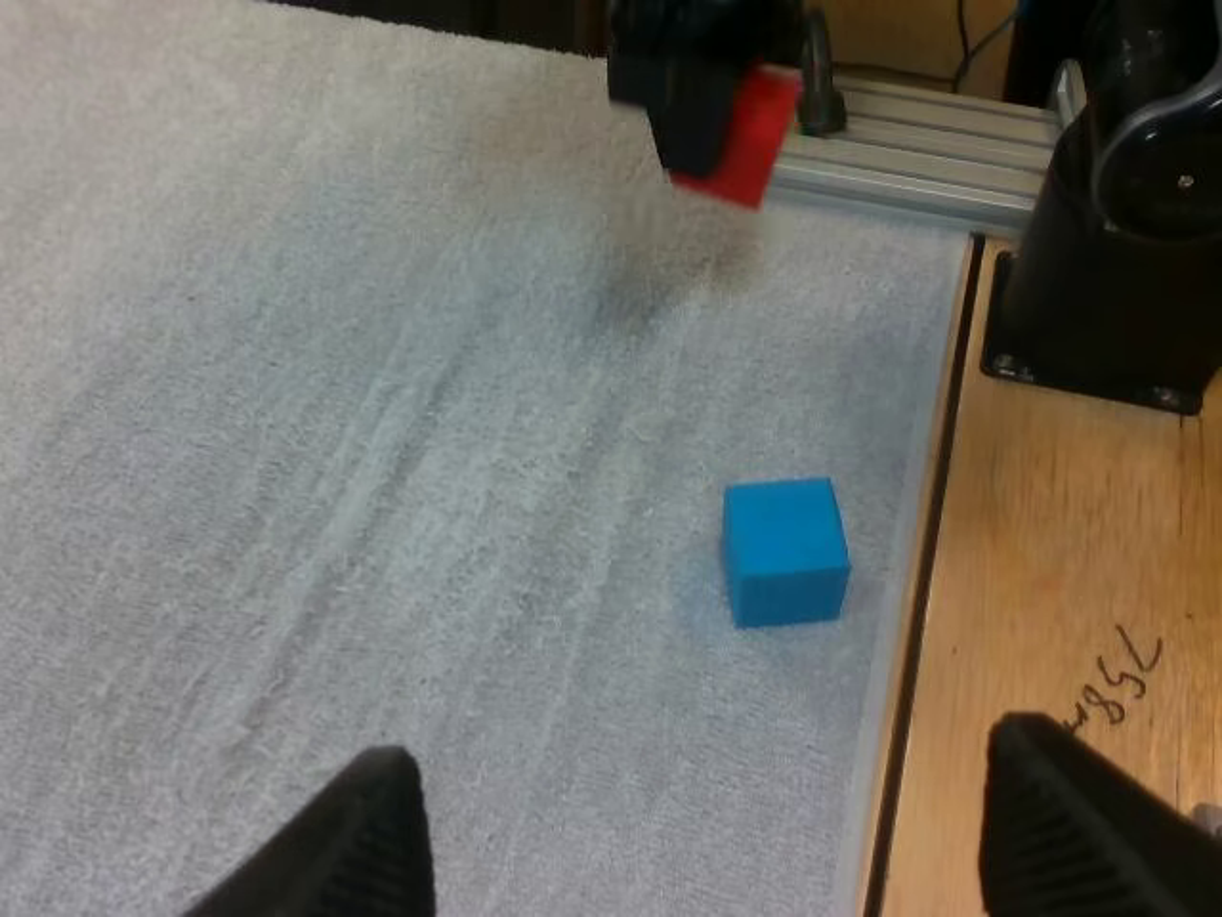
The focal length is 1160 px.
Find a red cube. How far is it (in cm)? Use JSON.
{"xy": [736, 134], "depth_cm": 42.9}
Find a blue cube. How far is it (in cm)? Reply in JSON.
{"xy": [783, 551], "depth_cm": 42.2}
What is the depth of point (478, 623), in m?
0.46
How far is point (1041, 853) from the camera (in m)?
0.09
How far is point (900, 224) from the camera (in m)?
0.57
